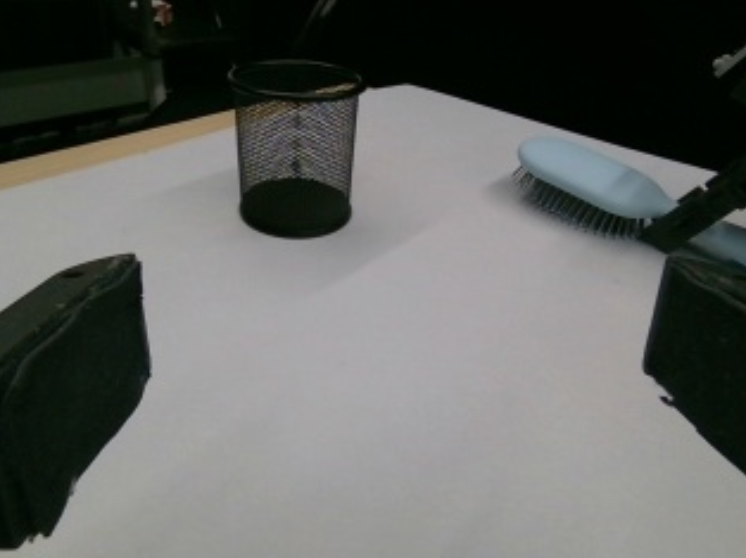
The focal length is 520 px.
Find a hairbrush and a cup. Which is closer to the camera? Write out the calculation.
Hairbrush: at (578, 184), depth ~ 39.2 cm
Cup: at (312, 172), depth ~ 33.4 cm
Compare the depths: 33.4 < 39.2
Closer: cup
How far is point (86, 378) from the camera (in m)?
0.077
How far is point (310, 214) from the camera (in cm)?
35.2
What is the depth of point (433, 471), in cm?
21.6
